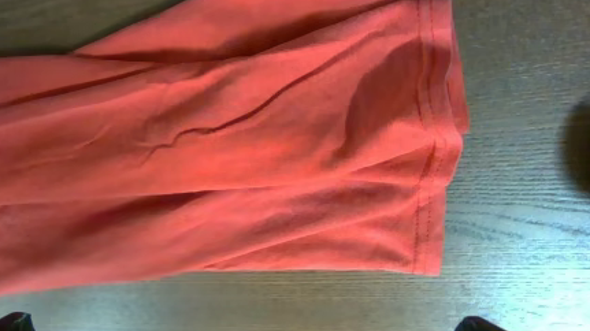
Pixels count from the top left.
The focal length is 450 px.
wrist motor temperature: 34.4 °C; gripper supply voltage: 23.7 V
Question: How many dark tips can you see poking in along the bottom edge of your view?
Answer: Two

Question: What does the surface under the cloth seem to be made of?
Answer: Wood, or a wood-look material

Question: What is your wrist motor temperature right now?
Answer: My wrist motor temperature is 34.4 °C.

Question: Give me the depth of the spot at (438, 136).
Answer: 22.3cm or so.

Question: Between the spot at pixel (379, 23) and the spot at pixel (258, 305), which is further from where the shot was taken?
Answer: The spot at pixel (258, 305) is further.

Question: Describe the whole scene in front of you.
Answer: A wrinkled red piece of fabric, possibly a garment, lies across a brownish-grey wood-grain surface, with stitching along its right-hand edge. Light glares off the surface at the lower right, and a dark, blurry shape sits at the right edge. Small dark tips, probably my gripper's, show along the bottom.

